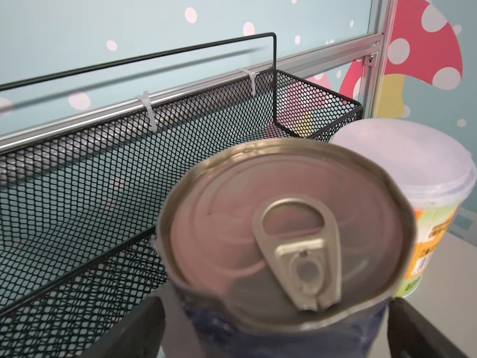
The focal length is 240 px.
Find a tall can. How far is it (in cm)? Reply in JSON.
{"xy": [285, 228], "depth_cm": 6.3}
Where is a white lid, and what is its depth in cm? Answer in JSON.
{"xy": [426, 161], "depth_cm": 12.1}
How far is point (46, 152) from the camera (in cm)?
21.4
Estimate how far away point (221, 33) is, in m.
0.314
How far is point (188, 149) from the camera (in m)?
0.321
